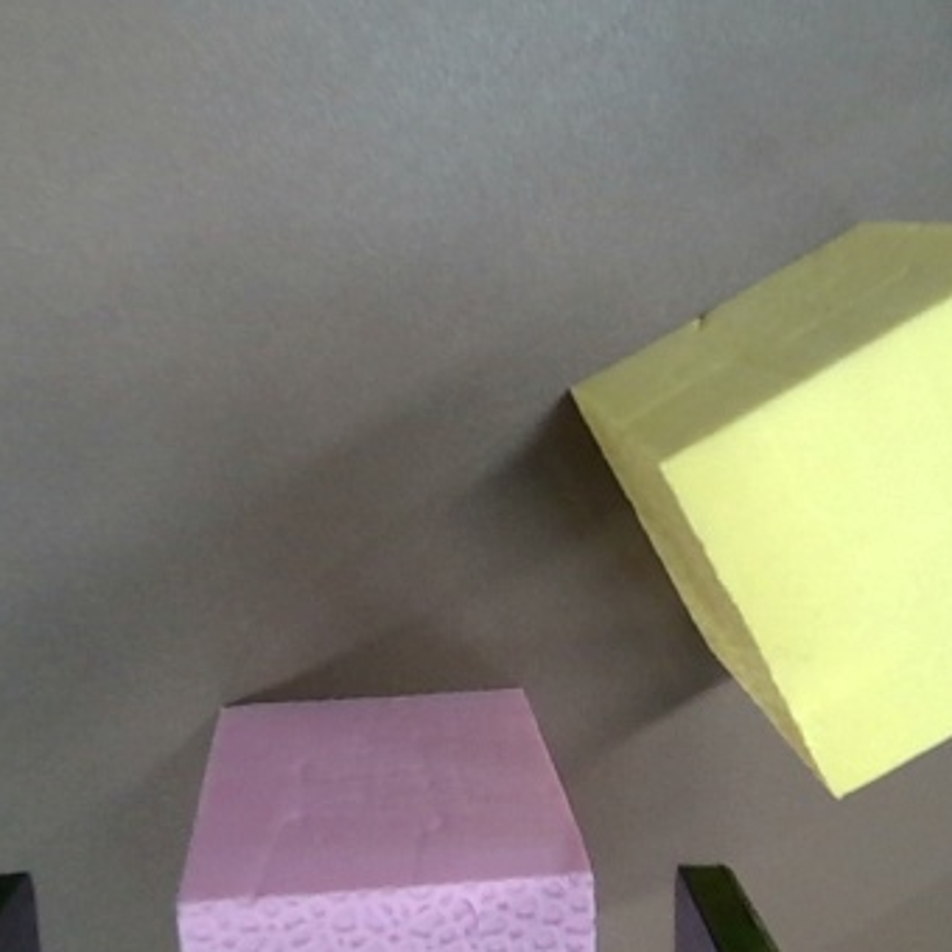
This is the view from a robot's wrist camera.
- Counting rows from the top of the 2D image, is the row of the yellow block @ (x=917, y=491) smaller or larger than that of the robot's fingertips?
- smaller
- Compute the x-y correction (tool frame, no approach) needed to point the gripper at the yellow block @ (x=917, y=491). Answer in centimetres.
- 7.7 centimetres right / 6.2 centimetres up
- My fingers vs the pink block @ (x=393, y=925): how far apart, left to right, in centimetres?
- 0.6 centimetres right
